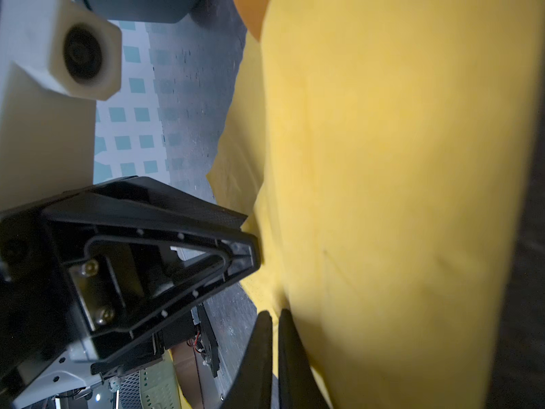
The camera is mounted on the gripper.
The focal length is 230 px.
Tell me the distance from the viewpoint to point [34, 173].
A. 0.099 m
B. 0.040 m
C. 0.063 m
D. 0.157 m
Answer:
A
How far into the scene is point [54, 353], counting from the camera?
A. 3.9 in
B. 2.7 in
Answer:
A
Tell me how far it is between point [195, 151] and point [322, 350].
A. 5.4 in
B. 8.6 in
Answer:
B
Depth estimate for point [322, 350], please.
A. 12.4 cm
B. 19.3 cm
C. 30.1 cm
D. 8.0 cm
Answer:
D
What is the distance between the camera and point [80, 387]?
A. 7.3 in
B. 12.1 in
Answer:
B
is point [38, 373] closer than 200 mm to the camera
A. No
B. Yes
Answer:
B
